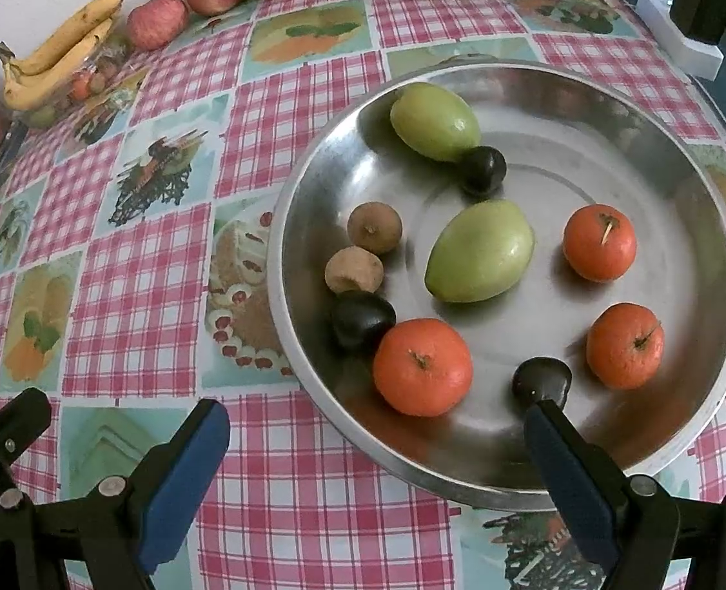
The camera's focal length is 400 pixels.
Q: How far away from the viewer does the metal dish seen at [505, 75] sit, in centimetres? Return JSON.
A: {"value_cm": 20.2}
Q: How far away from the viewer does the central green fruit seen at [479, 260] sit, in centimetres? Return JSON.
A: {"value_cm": 15.5}
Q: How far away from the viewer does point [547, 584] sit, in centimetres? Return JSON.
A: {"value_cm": 12.3}
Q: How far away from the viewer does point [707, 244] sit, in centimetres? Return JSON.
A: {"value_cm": 14.5}
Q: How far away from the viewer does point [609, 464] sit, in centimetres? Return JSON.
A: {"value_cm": 6.9}
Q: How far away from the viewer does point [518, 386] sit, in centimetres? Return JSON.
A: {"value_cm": 15.1}
